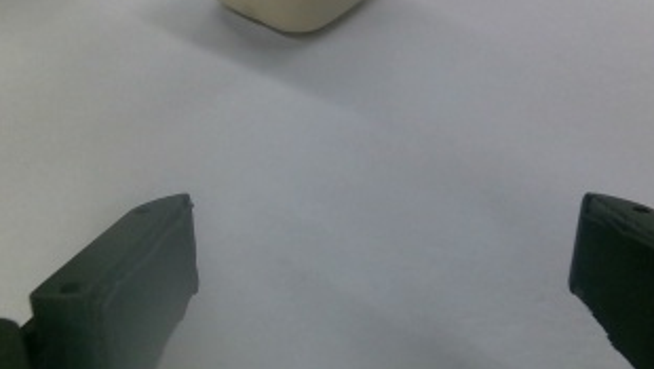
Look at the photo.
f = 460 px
**Need depth of pixel (x=32, y=98) from the camera. No need to be exact. Tell me briefly.**
Around 218 millimeters.

**Compared with pixel (x=294, y=270), is pixel (x=604, y=114) closer to the camera? Return a boolean.**
false

**I want the one farther from the camera, pixel (x=285, y=332) or pixel (x=456, y=203). Answer in a sentence.**
Pixel (x=456, y=203) is more distant.

